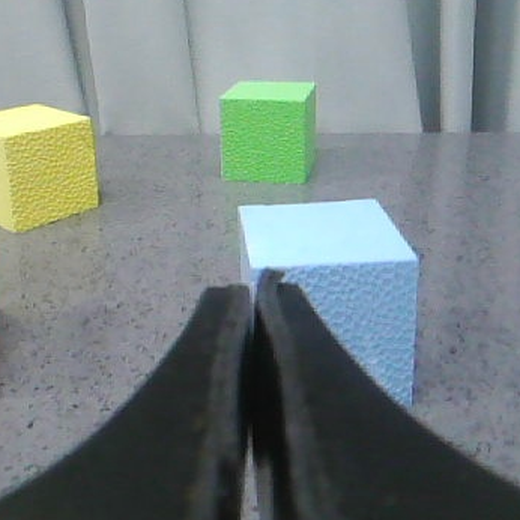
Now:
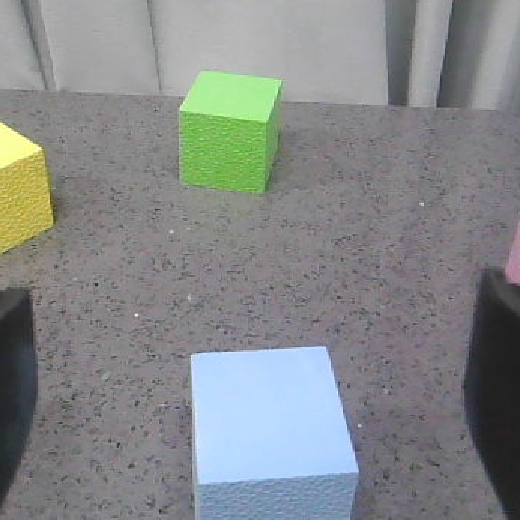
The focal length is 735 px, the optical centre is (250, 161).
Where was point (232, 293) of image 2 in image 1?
hidden
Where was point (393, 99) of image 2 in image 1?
[427, 128]
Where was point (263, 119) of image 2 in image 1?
[301, 99]
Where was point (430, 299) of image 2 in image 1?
[483, 240]
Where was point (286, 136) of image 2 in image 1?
[323, 151]
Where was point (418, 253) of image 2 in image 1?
[466, 213]
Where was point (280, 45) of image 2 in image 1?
[313, 77]
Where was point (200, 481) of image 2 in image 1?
[253, 267]
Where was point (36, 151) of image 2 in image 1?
[84, 119]
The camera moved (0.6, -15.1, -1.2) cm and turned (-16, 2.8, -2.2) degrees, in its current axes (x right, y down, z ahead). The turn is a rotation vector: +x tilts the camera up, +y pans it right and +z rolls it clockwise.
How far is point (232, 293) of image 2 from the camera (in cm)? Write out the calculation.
In image 1: hidden, so can't triangulate
Depth by eye ≈ 43.3 cm
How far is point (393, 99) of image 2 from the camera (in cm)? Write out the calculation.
In image 1: (427, 128)
Lens distortion: small
With the camera's turn undone = (427, 128) rotated by (16, -2.8, 2.2) degrees = (403, -78)
Shift in y = -78 - 99 = -177 px
Pixels from centre = -78 - 161 = -239 px
Depth = (focal length * move down - pixels from centre * move ahead) / shift = (735 * (-15.1) - (-239) * (-1.2)) / (-177) = (-11098.5 - 286.8) / (-177) = -11385.3 / (-177) = 64.3 cm
